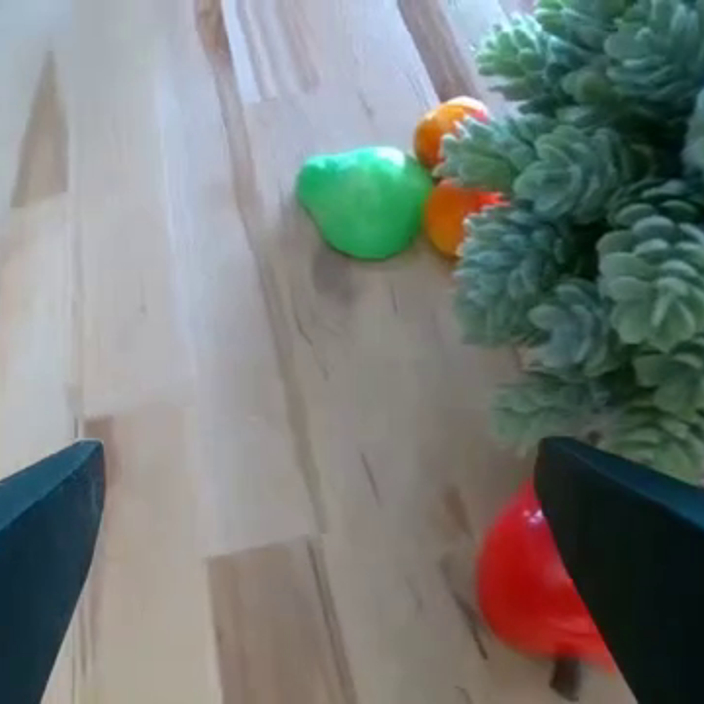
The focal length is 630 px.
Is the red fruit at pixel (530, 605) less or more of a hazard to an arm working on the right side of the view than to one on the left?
more
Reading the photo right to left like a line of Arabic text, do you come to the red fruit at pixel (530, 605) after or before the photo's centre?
before
